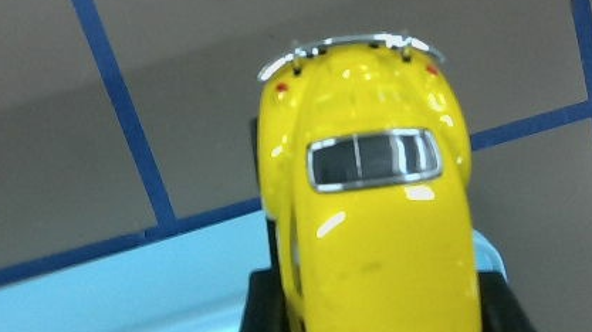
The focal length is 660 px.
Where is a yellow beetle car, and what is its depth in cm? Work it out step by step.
Position in the image: (364, 136)
Endpoints: (277, 228), (468, 218)
Span in the image = sqrt((468 - 277)**2 + (228 - 218)**2) = 191 px
Real span ~ 4.0 cm
Depth = focal length * real span / span in the image = 660 * 4.0 / 191 = 13.8 cm
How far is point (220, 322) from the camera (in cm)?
26.1
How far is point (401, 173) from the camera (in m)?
0.133
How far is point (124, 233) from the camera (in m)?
0.357
